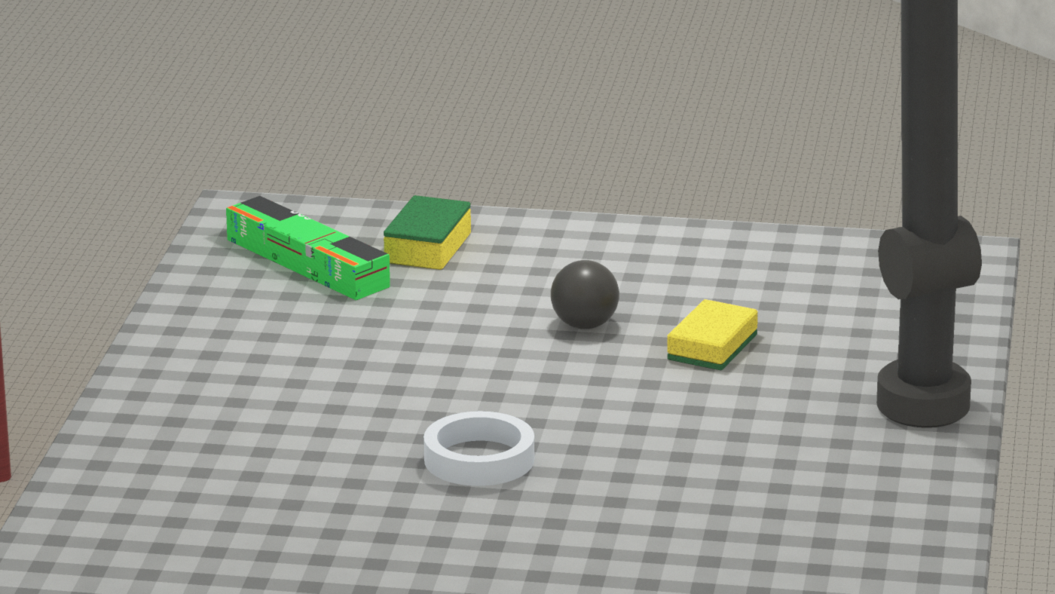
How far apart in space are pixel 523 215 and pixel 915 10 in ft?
2.260

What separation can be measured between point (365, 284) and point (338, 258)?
3.7 centimetres

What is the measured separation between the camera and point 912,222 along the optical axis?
336.2 cm

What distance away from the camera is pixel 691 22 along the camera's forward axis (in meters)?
6.368

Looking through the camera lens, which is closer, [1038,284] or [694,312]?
[694,312]

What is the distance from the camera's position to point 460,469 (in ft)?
10.896

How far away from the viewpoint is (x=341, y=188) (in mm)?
5731

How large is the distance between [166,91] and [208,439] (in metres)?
2.741

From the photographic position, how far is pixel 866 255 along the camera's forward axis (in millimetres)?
3766

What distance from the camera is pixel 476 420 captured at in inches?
133.66

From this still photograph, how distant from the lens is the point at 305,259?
3718mm

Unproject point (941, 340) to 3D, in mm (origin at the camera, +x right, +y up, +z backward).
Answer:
(378, -40, -3403)

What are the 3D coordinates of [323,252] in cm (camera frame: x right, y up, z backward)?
(-20.2, 4.4, -369.3)

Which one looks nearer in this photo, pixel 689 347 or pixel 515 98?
pixel 689 347

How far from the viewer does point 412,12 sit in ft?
21.053

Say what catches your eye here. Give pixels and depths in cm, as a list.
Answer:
- ball (585, 294): 357.5 cm
- sponge (712, 335): 353.9 cm

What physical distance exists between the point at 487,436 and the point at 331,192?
7.705 feet

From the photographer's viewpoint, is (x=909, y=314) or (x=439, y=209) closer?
(x=909, y=314)
